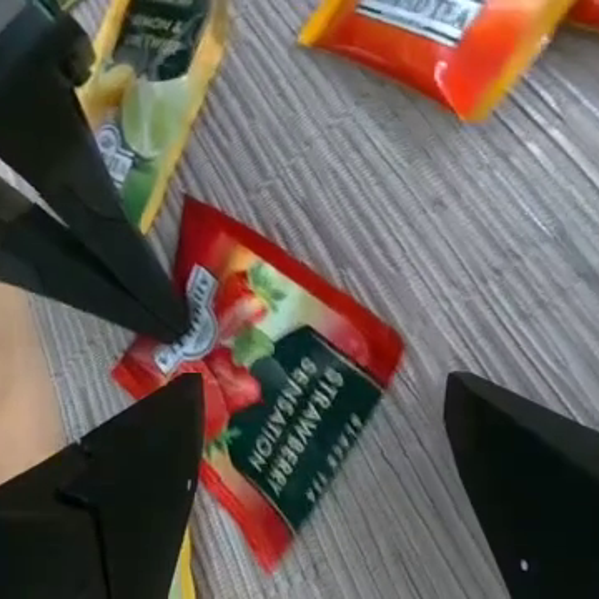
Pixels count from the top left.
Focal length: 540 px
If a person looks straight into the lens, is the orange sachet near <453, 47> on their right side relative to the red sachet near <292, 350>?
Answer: no
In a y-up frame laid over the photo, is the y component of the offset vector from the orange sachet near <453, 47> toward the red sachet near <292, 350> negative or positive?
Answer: negative
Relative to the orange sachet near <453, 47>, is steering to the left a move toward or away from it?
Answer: away from
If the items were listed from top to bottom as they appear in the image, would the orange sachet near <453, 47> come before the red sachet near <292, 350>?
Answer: yes
